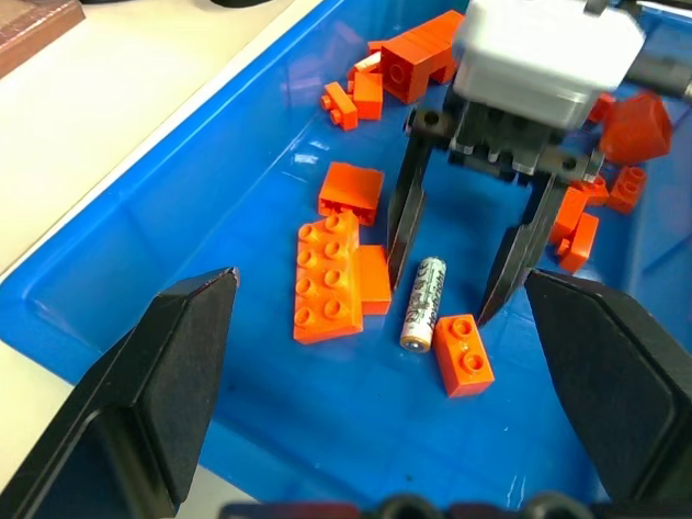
more remote of the point at (185, 272) and the point at (464, 417) = the point at (185, 272)
the battery located at (423, 303) distance from lens = 18 cm
the point at (481, 328) camera depth = 19 cm
the point at (267, 313) depth value = 19 cm
sensor-to-point at (480, 338) distance = 19 cm
point-to-point distance the point at (149, 347)–the battery located at (423, 303) = 13 cm
